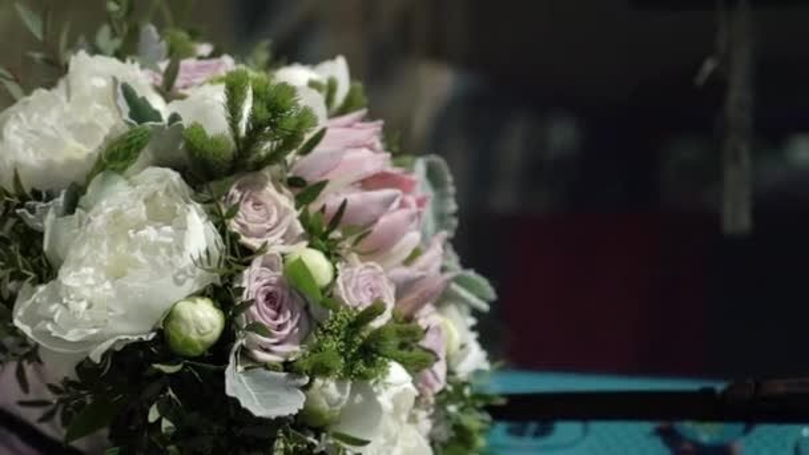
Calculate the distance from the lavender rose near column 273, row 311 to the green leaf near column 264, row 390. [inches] Straight line: 1.5 inches.
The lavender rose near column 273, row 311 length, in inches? I'd say 1.9 inches.
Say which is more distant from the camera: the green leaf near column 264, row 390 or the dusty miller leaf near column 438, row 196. The dusty miller leaf, it's more distant.
